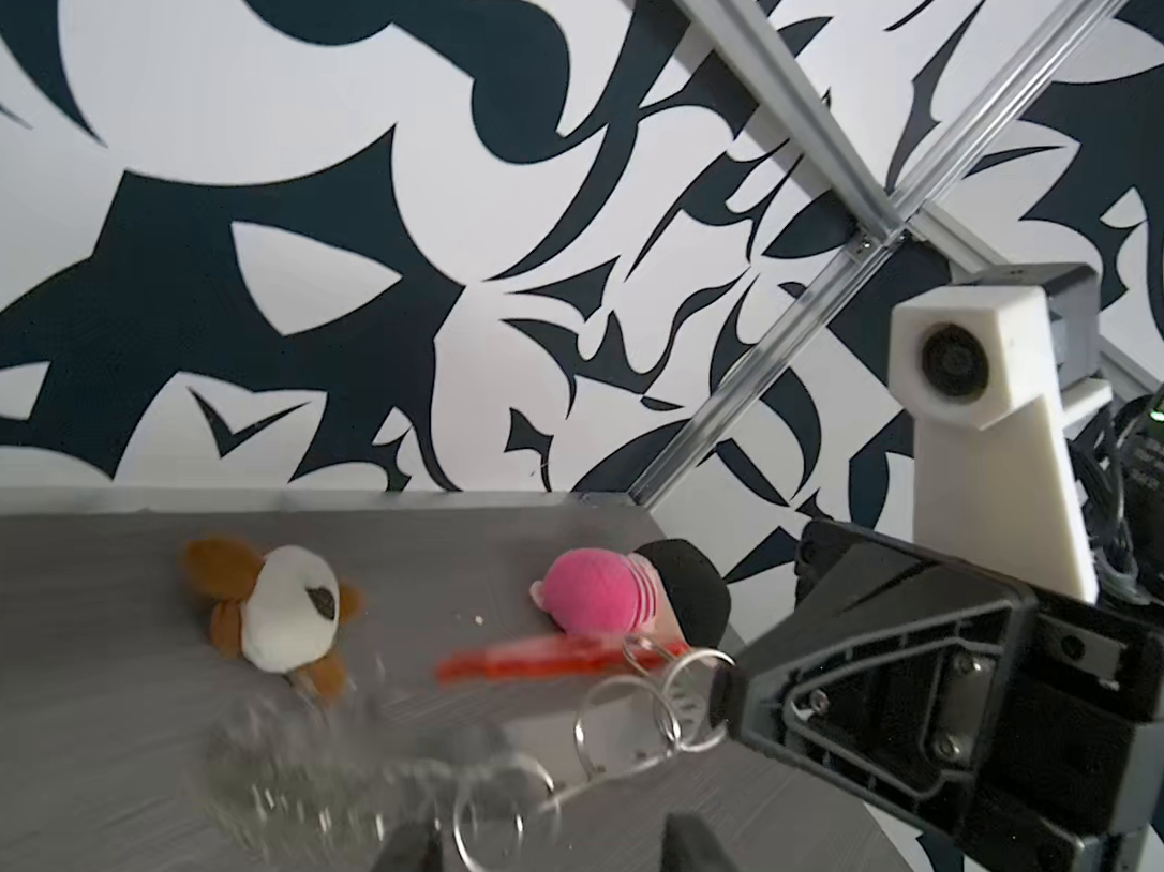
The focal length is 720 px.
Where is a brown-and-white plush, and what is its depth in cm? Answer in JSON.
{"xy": [280, 598], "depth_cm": 40.5}
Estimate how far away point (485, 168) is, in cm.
46.2
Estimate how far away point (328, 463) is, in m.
0.568
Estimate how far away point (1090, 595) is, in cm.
19.5
